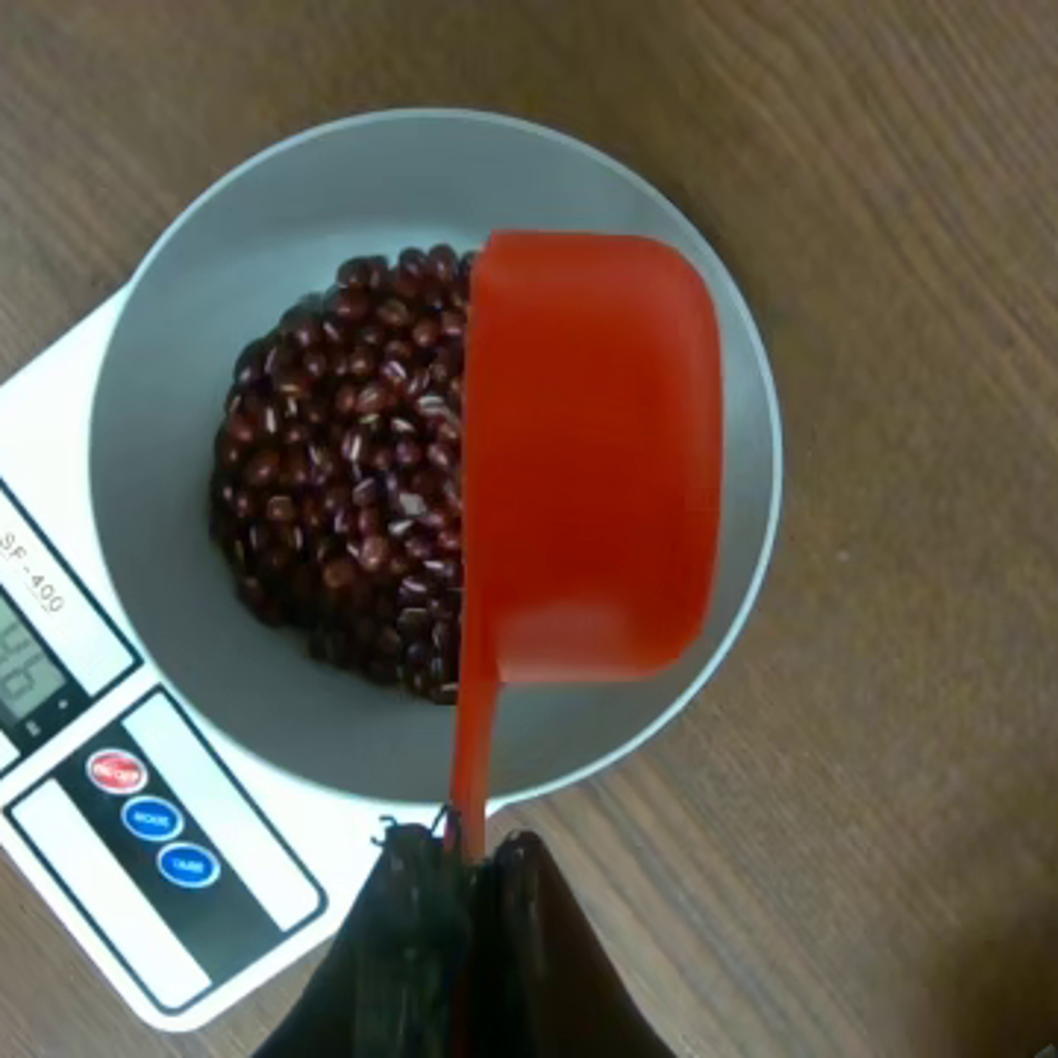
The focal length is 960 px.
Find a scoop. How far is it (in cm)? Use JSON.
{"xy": [592, 339], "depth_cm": 9.4}
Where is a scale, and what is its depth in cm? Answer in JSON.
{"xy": [192, 856], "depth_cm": 23.2}
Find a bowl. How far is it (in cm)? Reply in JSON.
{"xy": [395, 177], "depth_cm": 17.7}
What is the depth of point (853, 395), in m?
0.248
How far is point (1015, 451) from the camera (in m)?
0.248
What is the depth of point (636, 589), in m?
0.094
